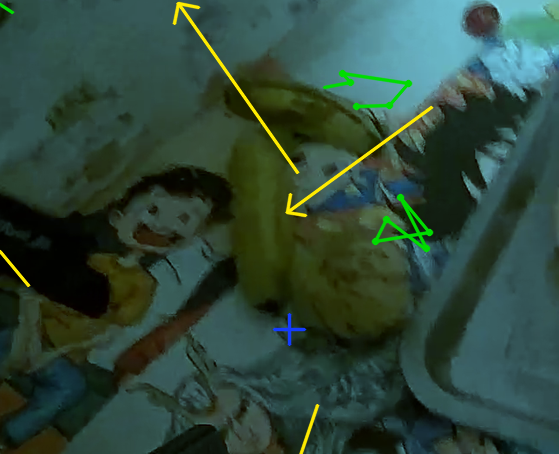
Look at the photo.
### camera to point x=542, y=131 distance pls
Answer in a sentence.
In camera coordinates, point x=542, y=131 has a depth of 38.8 cm.

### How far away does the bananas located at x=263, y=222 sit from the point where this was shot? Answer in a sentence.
In camera coordinates, the bananas located at x=263, y=222 has a depth of 34.1 cm.

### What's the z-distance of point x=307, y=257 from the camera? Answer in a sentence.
From the lens, point x=307, y=257 is about 30.4 cm away.

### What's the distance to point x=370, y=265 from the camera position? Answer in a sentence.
Relative to the camera, point x=370, y=265 sits at a depth of 28.3 cm.

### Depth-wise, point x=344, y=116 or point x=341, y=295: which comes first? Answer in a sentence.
Depth-wise, of point x=344, y=116 and point x=341, y=295, the nearer is point x=341, y=295.

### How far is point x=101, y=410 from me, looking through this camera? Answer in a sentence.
From where the picture was taken, point x=101, y=410 is about 31.0 cm away.

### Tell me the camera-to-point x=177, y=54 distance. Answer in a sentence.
Seen from the camera, point x=177, y=54 lies at a depth of 41.1 cm.

